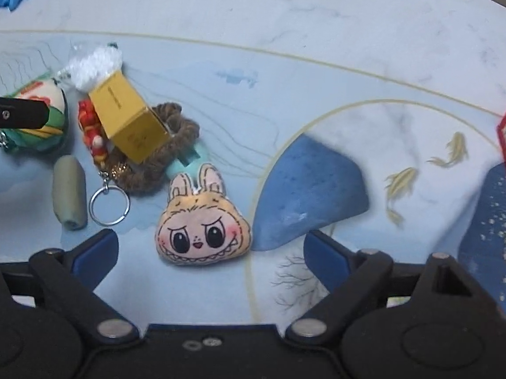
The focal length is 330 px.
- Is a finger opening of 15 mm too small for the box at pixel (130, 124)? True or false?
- True.
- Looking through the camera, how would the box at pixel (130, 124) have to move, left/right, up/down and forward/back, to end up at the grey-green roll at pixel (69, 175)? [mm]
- Left 48 mm, down 32 mm and forward 16 mm.
